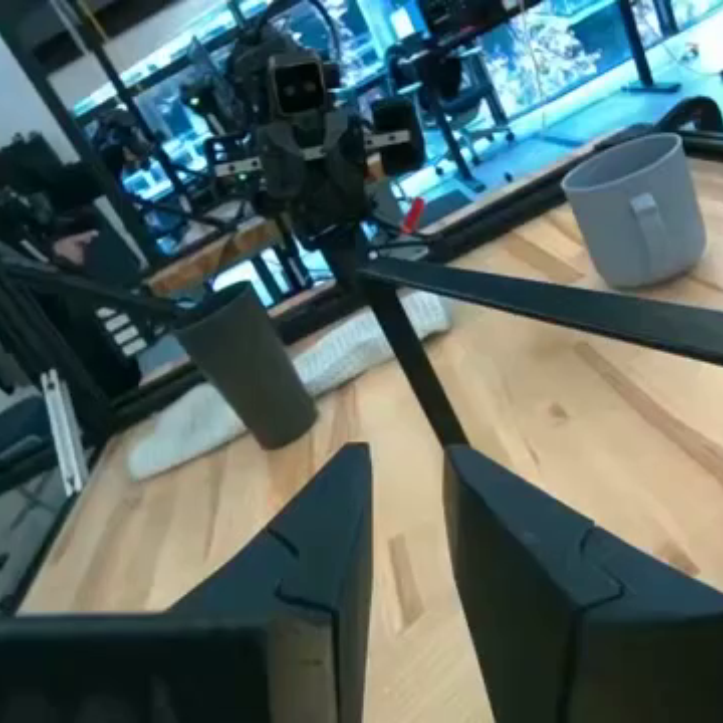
When the blue-grey mug @ [639, 207] and the black cup @ [254, 366] are slid together sideways, which edge of the blue-grey mug @ [639, 207] makes contact, right or left?
left
Splitting the image with a vertical line between the blue-grey mug @ [639, 207] and the black cup @ [254, 366], is the black cup @ [254, 366] in the right or left part?
left
